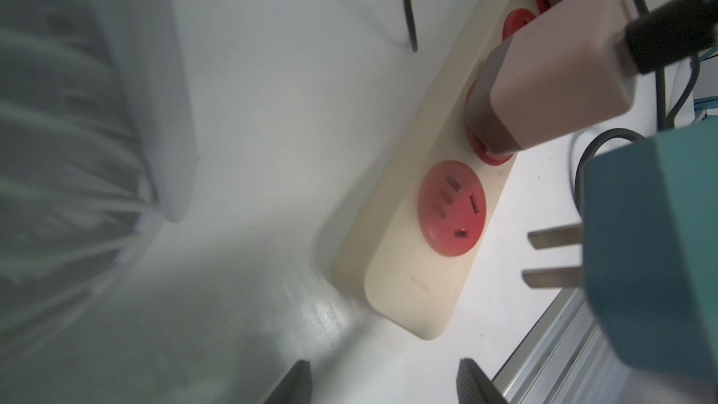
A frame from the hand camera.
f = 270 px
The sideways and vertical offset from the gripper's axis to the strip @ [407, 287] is 0.9 centimetres to the right and 2.1 centimetres up.
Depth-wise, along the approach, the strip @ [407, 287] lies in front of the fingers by 1.7 centimetres.
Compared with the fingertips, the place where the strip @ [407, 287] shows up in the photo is higher.
